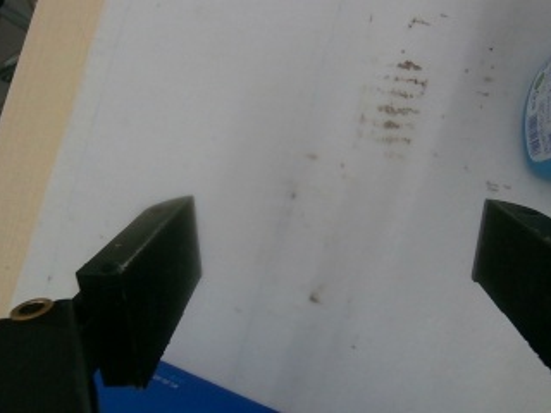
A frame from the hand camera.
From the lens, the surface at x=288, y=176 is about 27.8 cm away.
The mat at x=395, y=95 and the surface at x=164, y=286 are 23.2 cm apart.
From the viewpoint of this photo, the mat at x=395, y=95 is 26.4 cm away.
